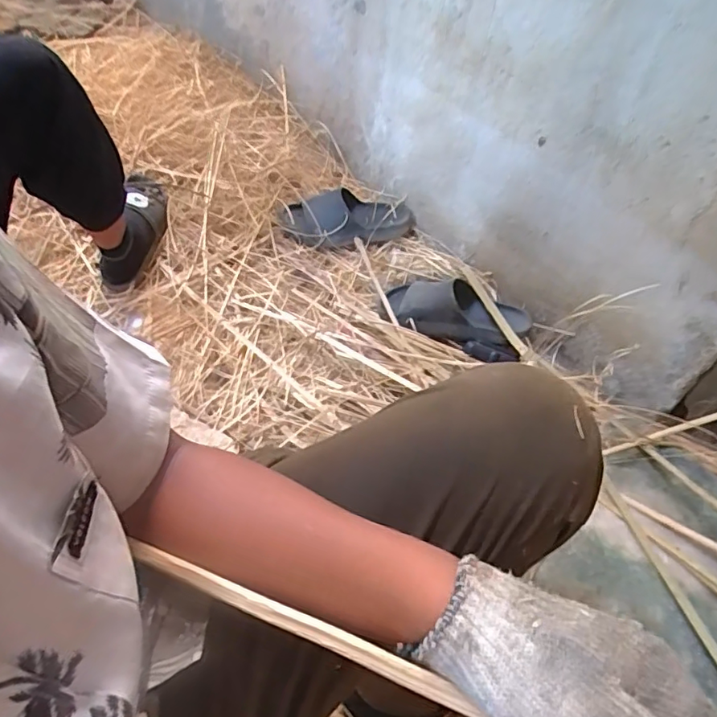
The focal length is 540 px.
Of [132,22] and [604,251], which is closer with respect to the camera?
[604,251]

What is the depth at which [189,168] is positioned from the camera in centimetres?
110.1

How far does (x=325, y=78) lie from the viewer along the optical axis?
1193 mm

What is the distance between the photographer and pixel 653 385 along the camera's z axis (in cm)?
87.5

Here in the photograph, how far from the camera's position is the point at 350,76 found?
1.11 meters

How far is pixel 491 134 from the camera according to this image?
919mm

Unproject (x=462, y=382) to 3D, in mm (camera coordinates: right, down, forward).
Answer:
(77, 17, 396)

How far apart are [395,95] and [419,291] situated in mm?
411

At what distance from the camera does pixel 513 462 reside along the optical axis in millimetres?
361

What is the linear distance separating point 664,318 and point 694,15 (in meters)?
0.39

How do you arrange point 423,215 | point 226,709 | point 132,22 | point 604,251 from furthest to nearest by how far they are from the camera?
point 132,22
point 423,215
point 604,251
point 226,709

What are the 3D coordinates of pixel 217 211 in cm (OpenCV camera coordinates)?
(-28.1, -29.4, 106.9)

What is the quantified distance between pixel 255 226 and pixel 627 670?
978mm

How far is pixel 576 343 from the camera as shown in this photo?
3.166 ft

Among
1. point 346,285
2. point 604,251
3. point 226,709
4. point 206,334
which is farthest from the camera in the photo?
point 346,285

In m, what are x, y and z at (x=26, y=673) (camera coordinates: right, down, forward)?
(-0.139, 0.131, 0.224)

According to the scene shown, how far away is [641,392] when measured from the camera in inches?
35.20

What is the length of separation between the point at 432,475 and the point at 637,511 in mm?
465

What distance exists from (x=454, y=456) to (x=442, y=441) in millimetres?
14

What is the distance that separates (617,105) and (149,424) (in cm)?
75.4

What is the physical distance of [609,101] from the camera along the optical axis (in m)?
0.76

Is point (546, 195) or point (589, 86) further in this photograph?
point (546, 195)

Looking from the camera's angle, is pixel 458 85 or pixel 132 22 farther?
pixel 132 22
